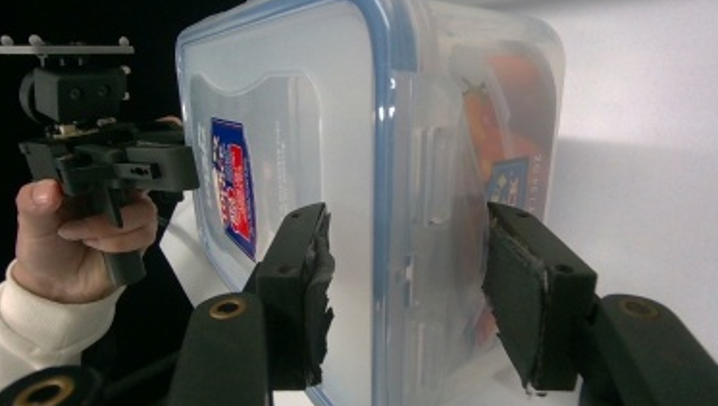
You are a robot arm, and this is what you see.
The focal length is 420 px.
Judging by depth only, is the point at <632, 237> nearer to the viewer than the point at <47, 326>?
Yes.
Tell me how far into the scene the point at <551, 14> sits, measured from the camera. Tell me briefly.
Approximately 7.3 in.
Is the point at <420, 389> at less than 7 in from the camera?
Yes.
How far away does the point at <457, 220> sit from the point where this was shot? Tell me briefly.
3.4 in from the camera.
